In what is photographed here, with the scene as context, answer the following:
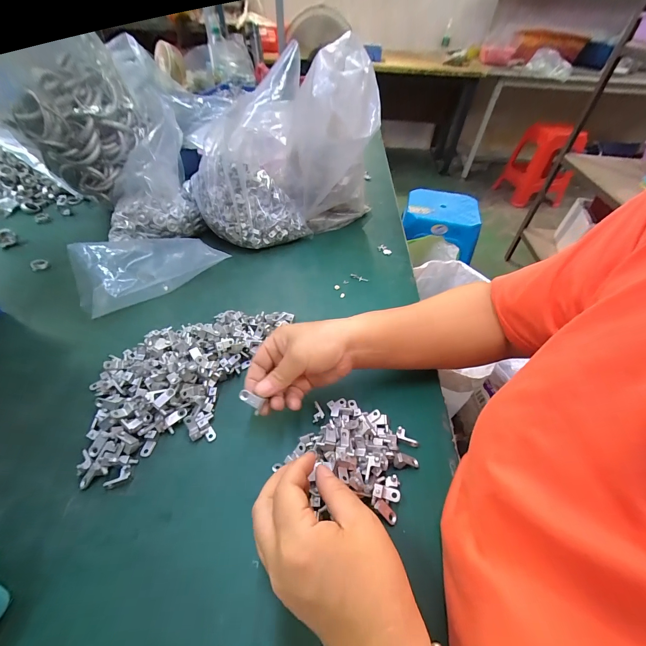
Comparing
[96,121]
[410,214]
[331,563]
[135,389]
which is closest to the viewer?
[331,563]

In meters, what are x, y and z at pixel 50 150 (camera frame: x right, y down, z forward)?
(-0.436, -0.275, 0.479)

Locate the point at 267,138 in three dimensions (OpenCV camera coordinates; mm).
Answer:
(-90, -300, 487)

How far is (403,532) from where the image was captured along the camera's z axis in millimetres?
254

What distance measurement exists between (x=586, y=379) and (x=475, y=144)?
2.411 m

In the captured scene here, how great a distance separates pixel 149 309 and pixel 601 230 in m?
0.502

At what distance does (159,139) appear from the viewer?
47.6 centimetres

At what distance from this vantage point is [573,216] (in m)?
1.327

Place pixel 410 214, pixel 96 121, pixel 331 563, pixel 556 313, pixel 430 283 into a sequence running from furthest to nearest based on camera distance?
pixel 410 214, pixel 430 283, pixel 96 121, pixel 556 313, pixel 331 563

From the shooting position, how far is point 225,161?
0.547m

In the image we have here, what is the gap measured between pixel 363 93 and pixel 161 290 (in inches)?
16.69

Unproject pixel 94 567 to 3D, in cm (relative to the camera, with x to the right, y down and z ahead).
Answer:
(-17.9, 19.2, 23.6)

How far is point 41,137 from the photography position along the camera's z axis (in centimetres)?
46.4

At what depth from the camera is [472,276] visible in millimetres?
648

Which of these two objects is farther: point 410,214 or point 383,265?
point 410,214

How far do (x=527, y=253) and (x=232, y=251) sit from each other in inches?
69.32

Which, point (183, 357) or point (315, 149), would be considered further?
point (315, 149)

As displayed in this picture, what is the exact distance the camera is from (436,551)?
0.245 m

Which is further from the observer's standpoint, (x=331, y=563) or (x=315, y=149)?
(x=315, y=149)

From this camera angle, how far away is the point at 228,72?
55.42 inches

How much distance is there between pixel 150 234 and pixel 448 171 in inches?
92.45

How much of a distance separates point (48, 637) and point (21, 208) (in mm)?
746

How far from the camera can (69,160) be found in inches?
19.40
